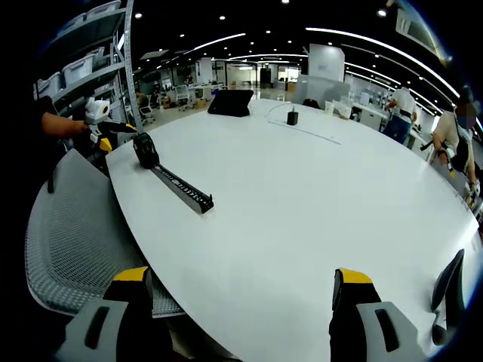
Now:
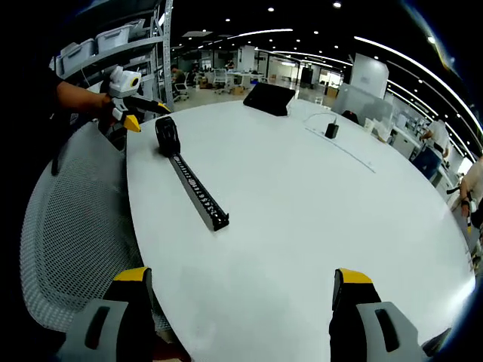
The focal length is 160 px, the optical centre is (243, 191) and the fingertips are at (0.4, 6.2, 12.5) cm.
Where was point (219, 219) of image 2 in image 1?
[204, 202]
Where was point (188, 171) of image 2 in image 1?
[170, 174]
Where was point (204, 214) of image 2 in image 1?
[191, 202]
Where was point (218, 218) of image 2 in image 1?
[203, 201]
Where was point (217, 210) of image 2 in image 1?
[201, 195]
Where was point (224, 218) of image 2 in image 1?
[208, 200]
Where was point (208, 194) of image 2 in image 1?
[191, 186]
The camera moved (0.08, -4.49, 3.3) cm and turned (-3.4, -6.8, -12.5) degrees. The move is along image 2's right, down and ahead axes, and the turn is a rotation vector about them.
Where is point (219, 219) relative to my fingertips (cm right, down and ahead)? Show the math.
In image 1: (204, 202)
Lens distortion: small
With the camera's turn undone = (204, 202) rotated by (3.4, 6.8, 12.5) degrees = (223, 186)
Shift in y = 186 − 219 = -33 px
Pixels from centre = 186 − 191 = -5 px
Depth = (focal length × move down − pixels from centre × move ahead) ÷ shift = (160 × (-4.49) − (-5) × 3.3) ÷ (-33) = (-718.4 − (-16.5)) ÷ (-33) = -701.9 ÷ (-33) = 21.3 cm
Right of the camera ≈ -3.3 cm
Down from the camera ≈ 3.9 cm
From the fingertips = (right, down, depth) − fingertips = (-3.3, 3.9, 21.3) − (0.4, 6.2, 12.5) = (-3.7, -2.3, 8.8) cm
Is that point where the fingertips would close? no
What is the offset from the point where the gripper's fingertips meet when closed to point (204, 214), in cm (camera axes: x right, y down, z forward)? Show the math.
In image 1: (191, 202)
Lens distortion: small
With the camera's turn undone = (191, 202) rotated by (3.4, 6.8, 12.5) degrees = (211, 183)
Shift in y = 183 − 214 = -31 px
Pixels from centre = 183 − 191 = -8 px
Depth = (focal length × move down − pixels from centre × move ahead) ÷ shift = (160 × (-4.49) − (-8) × 3.3) ÷ (-31) = (-718.4 − (-26.4)) ÷ (-31) = -692 ÷ (-31) = 22.3 cm
Right of the camera ≈ -5.5 cm
Down from the camera ≈ 3.4 cm
From the fingertips = (right, down, depth) − fingertips = (-5.5, 3.4, 22.3) − (0.4, 6.2, 12.5) = (-5.9, -2.8, 9.8) cm
Is that point where the fingertips would close? no
